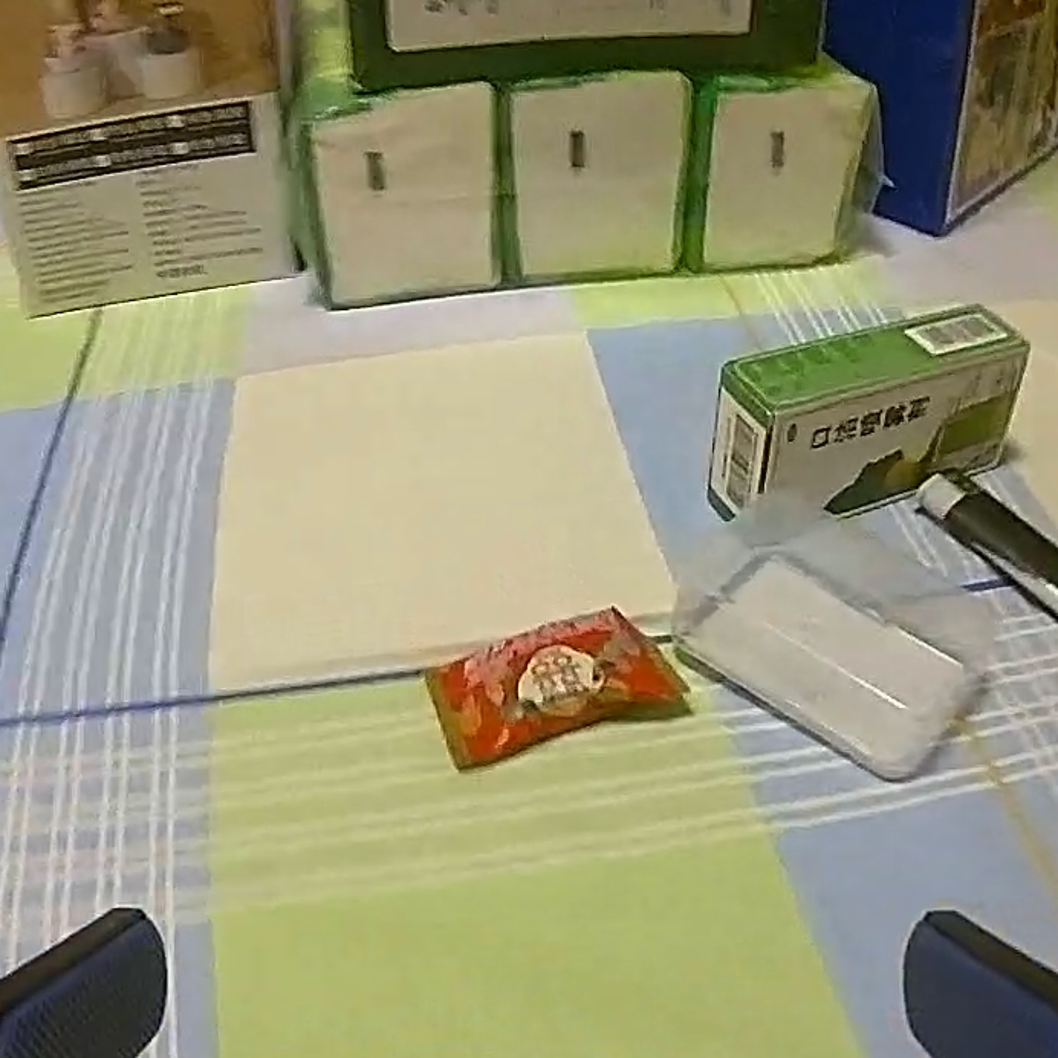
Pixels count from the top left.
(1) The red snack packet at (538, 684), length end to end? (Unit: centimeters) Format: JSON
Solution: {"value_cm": 6.7}
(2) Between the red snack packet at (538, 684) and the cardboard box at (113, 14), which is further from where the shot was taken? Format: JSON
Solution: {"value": "cardboard box"}
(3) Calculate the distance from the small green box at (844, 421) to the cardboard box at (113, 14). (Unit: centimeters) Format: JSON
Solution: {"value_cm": 33.6}
